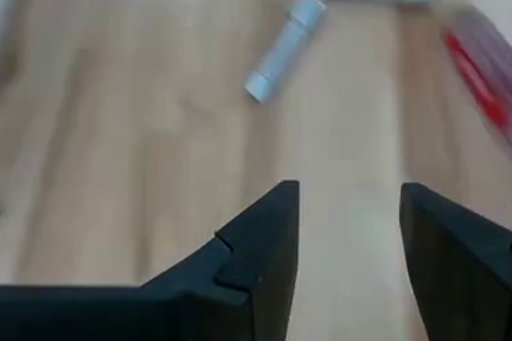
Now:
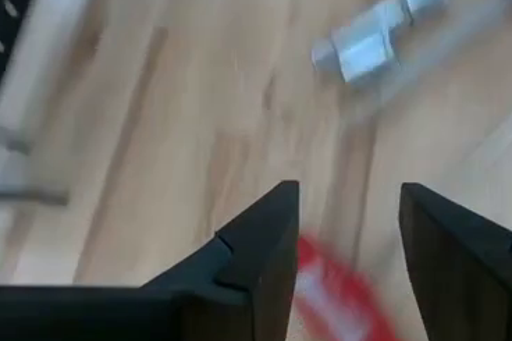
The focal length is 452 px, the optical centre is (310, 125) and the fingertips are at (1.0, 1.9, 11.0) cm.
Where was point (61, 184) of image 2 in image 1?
out of view
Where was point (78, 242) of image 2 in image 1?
[13, 251]
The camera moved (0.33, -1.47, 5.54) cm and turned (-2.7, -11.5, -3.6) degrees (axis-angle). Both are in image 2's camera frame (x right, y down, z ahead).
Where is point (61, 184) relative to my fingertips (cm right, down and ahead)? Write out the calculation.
Match in image 1: out of view, so can't triangulate
Estimated depth ≈ 26.2 cm
Right of the camera = (x - centre x) · depth / focal length = (61 - 310) · 26.2 / 452 = -14.4 cm
Down from the camera = (y - centre y) · depth / focal length = (184 - 125) · 26.2 / 452 = 3.4 cm
From the fingertips = (right, down, depth) - fingertips = (-14.4, 3.4, 26.2) - (1.0, 1.9, 11.0) = (-15.4, 1.5, 15.2) cm
Between the fingers? no
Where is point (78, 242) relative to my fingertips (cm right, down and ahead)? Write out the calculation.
Match in image 1: (13, 251)
Lens distortion: small
Without the rotation = (13, 251) rotated by (2.7, 11.5, 3.6) degrees = (126, 203)
Disparity in x = 126 - 78 = 48 px
Pixels from centre = 126 - 310 = -184 px
Depth = (focal length · move right - pixels from centre · move ahead) / disparity = (452 · 0.33 - (-184) · 5.54) / 48 = (149.16 - (-1019.36)) / 48 = 1168.52 / 48 = 24.3 cm
Right of the camera = (x - centre x) · depth / focal length = (78 - 310) · 24.3 / 452 = -12.5 cm
Down from the camera = (y - centre y) · depth / focal length = (242 - 125) · 24.3 / 452 = 6.3 cm
From the fingertips = (right, down, depth) - fingertips = (-12.5, 6.3, 24.3) - (1.0, 1.9, 11.0) = (-13.5, 4.4, 13.3) cm
Between the fingers? no
